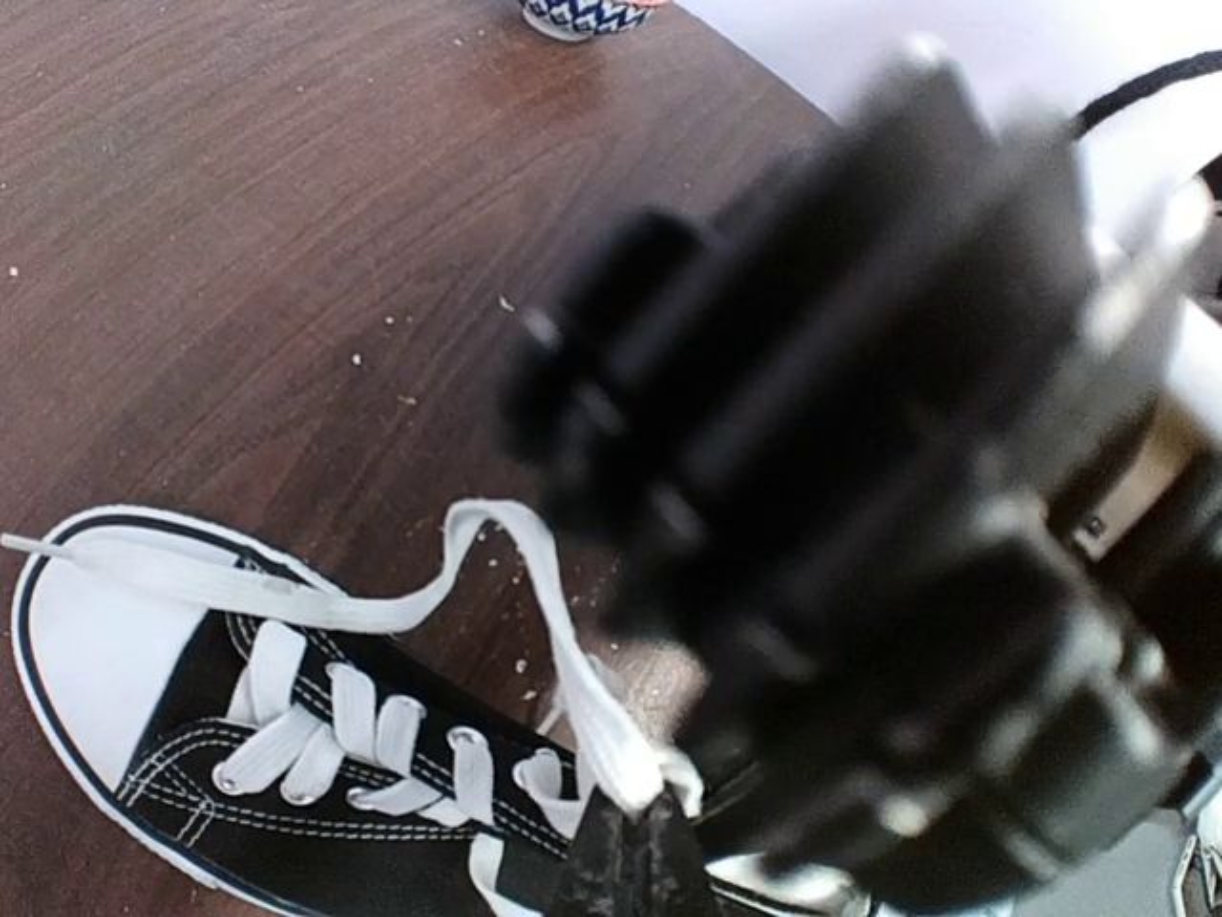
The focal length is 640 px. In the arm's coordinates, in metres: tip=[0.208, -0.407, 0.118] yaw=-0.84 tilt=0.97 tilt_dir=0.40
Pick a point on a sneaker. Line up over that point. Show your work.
Sneaker: at (264, 740)
Where the gripper would land: (546, 800)
Gap right in the picture: about -0.063 m
Gap up in the picture: about 0.006 m
Picture right, in the arm's axes = (cos(yaw), sin(yaw)) = (cos(-0.84), sin(-0.84)) = (0.667, -0.745)
Picture up, in the arm's axes = (-sin(yaw), cos(yaw)) = (0.745, 0.667)
Move = gap right * picture right + gap up * picture up = -0.063 * (0.667, -0.745) + 0.006 * (0.745, 0.667) = (-0.038, 0.051) m
New position = tip + move = (0.208, -0.407) + (-0.038, 0.051) = (0.170, -0.356) m
Distance to move = sqrt((-0.038)^2 + 0.051^2) = 0.064 m
Lined up already (within 0.02 m)? 0.064 >= 0.02, so no
